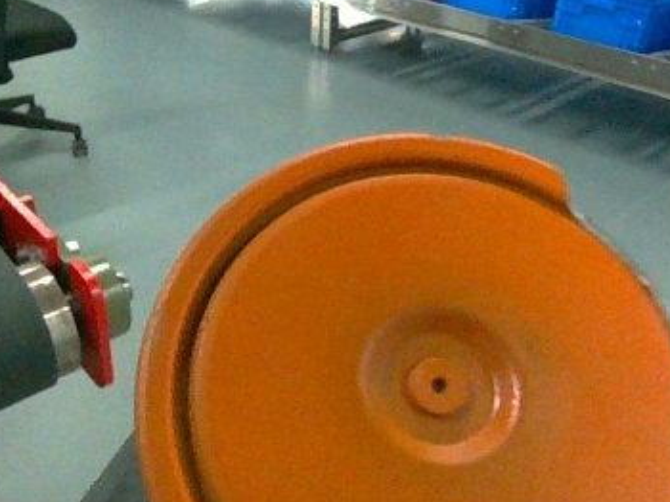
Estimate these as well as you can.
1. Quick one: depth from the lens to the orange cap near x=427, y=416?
That's 6.7 cm.
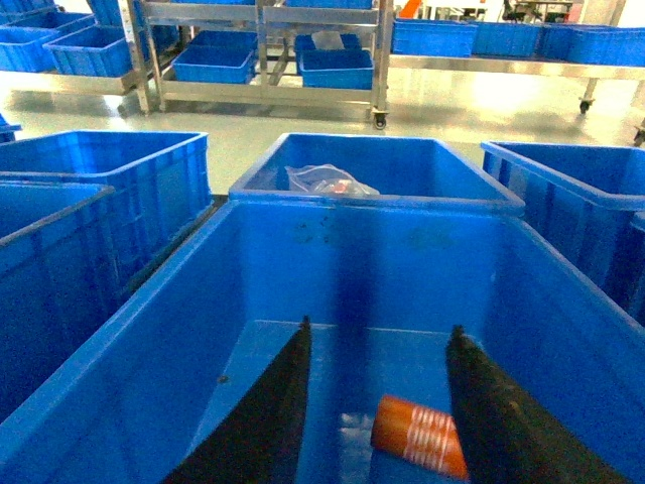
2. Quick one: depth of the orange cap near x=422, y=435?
That's 31.9 cm.
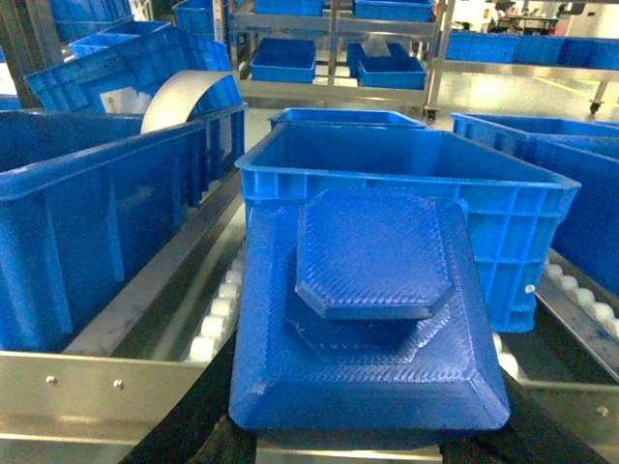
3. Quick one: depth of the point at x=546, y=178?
That's 38.9 cm.
